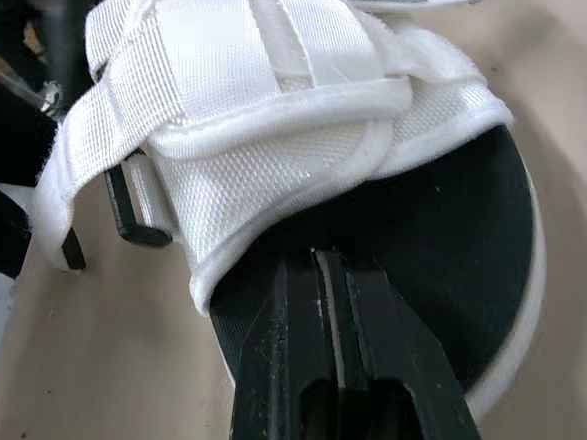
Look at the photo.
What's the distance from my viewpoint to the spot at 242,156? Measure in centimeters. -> 8.5 centimeters
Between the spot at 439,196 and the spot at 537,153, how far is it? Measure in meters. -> 0.046 meters
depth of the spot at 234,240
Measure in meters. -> 0.088 meters
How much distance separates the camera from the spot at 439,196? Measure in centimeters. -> 10.4 centimeters
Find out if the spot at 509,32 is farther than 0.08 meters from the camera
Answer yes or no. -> yes
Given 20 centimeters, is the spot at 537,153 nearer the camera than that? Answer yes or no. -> yes
